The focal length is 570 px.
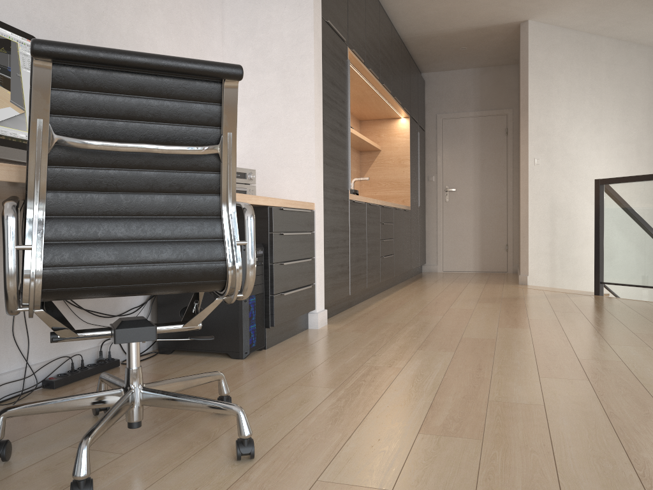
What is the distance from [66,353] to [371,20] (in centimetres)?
365

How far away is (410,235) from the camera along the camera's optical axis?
6.57 metres

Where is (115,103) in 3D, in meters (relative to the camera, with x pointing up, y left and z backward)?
(0.33, 0.49, -1.30)

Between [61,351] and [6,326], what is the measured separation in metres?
0.29

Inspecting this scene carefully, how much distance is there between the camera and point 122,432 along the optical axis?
1.66 metres

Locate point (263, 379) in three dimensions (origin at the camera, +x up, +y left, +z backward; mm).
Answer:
(-532, 248, -2229)

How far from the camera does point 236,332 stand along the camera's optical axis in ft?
8.48

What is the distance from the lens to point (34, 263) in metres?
1.25

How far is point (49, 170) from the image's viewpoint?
129cm

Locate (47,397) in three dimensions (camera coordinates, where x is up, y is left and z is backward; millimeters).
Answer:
(-545, 995, -2017)

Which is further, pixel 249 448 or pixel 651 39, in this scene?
pixel 651 39

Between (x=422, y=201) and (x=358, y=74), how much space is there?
9.97 feet

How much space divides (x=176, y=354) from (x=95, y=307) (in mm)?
467

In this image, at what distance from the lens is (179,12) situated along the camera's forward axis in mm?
3056

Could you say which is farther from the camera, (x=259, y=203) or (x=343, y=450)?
(x=259, y=203)

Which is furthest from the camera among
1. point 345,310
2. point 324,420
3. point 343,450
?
point 345,310

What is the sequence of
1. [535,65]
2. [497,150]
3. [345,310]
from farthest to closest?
[497,150] → [535,65] → [345,310]

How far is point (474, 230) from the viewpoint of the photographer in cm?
751

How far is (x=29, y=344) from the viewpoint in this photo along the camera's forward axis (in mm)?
2103

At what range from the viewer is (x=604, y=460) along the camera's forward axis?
4.69 feet

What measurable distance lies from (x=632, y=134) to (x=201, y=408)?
6569 mm

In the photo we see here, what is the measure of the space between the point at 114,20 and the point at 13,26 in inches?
23.3

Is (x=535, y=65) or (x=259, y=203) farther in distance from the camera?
(x=535, y=65)
